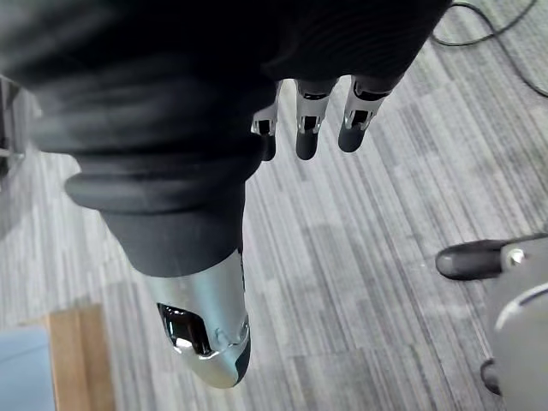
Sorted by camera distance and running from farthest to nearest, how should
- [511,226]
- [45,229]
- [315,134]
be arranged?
[45,229] → [511,226] → [315,134]

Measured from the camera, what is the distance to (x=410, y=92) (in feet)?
1.945

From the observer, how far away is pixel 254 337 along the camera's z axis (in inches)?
27.10

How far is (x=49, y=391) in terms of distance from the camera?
888mm

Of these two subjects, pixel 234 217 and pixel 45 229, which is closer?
pixel 234 217

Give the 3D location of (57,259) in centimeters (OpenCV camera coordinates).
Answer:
(-111.3, 24.3, 136.8)

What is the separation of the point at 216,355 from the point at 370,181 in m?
0.567

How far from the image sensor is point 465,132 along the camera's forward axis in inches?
20.78

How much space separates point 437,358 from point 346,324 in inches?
6.84

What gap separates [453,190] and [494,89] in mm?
209

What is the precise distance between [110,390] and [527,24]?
5.510 ft

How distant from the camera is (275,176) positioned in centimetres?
70.8

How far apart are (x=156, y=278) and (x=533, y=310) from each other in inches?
10.64

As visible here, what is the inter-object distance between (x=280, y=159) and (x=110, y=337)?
1.004 m

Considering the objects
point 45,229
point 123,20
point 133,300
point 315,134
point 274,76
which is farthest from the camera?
point 45,229

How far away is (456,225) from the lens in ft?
1.724

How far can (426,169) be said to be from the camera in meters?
0.562

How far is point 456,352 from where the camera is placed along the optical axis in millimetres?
479

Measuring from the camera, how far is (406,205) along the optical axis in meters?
0.542

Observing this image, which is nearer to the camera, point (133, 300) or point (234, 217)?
point (234, 217)

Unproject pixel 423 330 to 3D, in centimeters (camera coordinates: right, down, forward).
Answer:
(30.4, 22.9, 50.7)

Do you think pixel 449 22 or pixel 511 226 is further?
pixel 449 22

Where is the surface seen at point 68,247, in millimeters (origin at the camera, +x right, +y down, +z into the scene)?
(-1007, 172, 1309)
